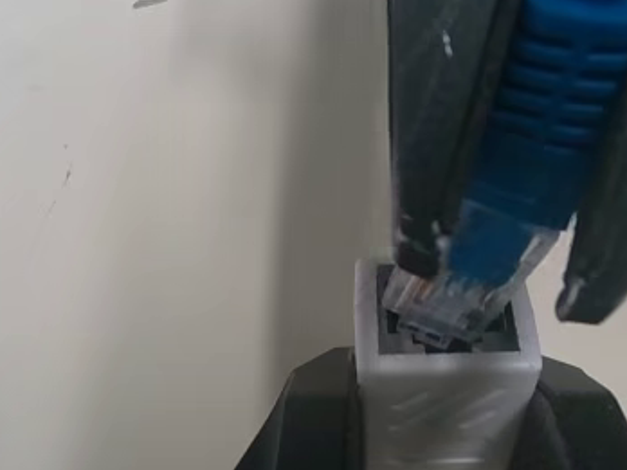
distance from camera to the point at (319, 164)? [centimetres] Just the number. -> 14.6
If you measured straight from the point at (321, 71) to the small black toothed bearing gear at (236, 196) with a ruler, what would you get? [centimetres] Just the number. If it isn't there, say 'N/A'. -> N/A
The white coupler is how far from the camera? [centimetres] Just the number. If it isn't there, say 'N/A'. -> 7.9
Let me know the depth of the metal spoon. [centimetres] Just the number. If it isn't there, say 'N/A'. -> N/A
